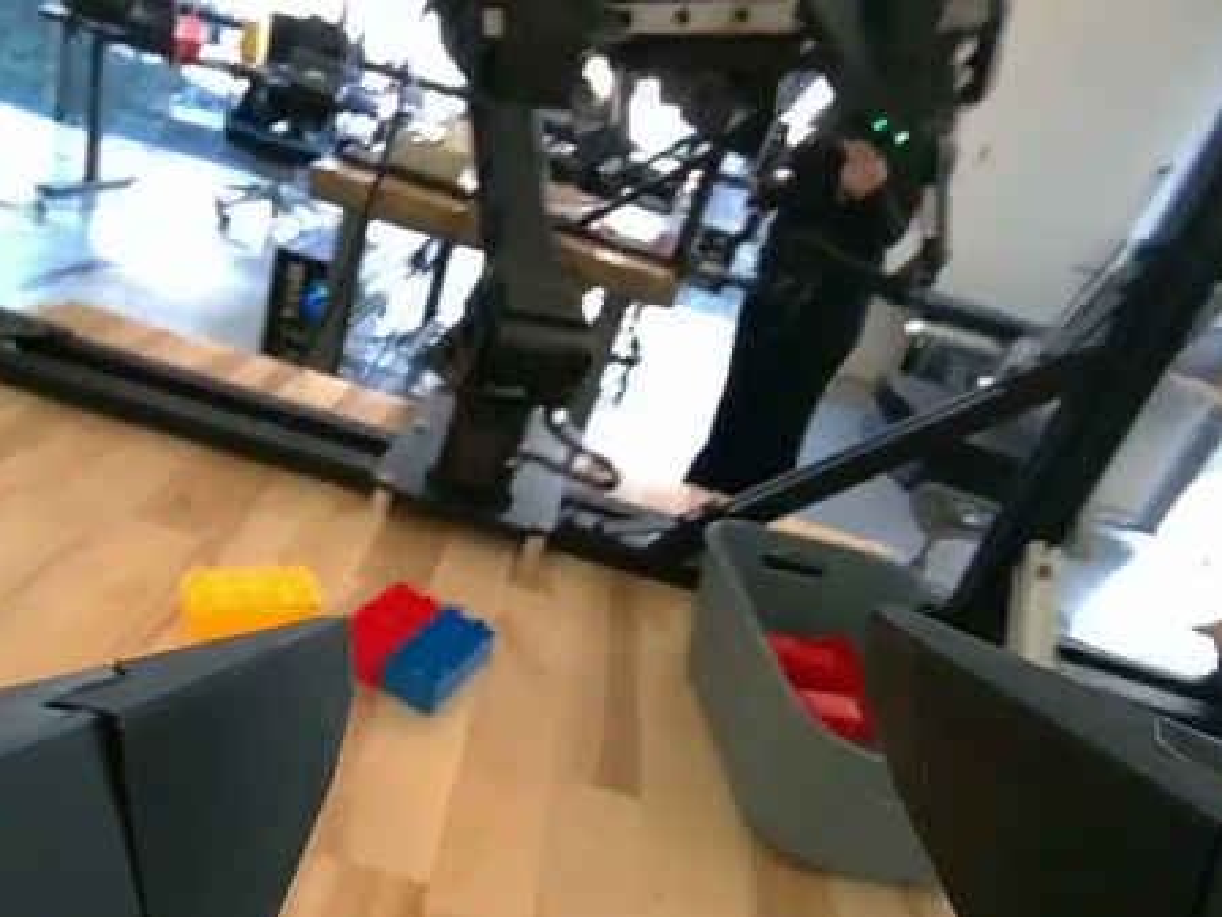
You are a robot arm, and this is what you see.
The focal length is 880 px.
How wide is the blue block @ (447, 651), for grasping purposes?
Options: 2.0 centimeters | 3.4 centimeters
3.4 centimeters
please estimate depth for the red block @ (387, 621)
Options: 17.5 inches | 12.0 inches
17.5 inches
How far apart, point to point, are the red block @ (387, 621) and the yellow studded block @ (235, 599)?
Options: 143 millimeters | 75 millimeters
75 millimeters
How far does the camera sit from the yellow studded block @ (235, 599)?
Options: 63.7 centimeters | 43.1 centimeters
43.1 centimeters
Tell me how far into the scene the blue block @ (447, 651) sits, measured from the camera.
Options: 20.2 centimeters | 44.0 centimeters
44.0 centimeters
